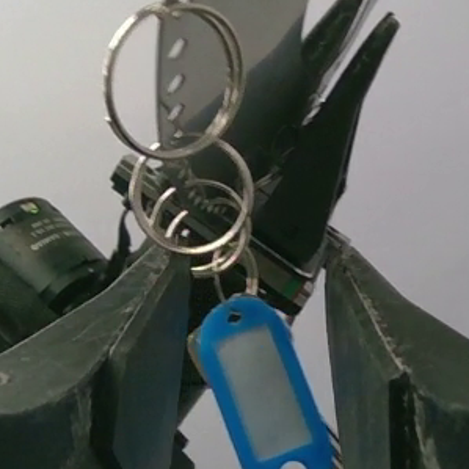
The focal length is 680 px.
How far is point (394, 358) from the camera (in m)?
0.083
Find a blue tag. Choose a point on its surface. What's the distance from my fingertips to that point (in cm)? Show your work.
Where the fingertips would meet: at (253, 260), depth ~ 14.9 cm
Blue tag: at (245, 349), depth ~ 14.7 cm
Forward = object depth - fingertip depth = 14.7 - 14.9 = -0.2 cm
Right of the fingertips ~ -0.2 cm
Down from the fingertips ~ 1.9 cm
Total distance = sqrt(forward**2 + right**2 + down**2) = sqrt((-0.2)**2 + (-0.2)**2 + 1.9**2) = 1.9 cm
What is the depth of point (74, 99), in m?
0.780
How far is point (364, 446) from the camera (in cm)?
8.8
